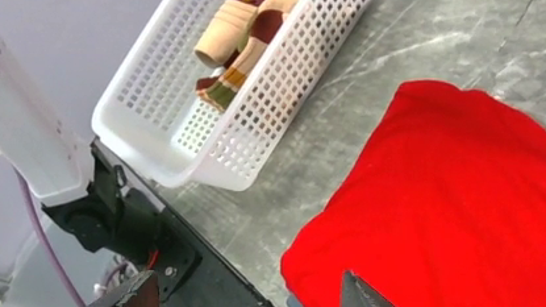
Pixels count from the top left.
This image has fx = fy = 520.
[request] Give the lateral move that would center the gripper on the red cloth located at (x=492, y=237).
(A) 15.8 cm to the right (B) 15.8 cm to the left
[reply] A
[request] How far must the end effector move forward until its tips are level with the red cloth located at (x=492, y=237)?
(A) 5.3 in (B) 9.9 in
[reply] A
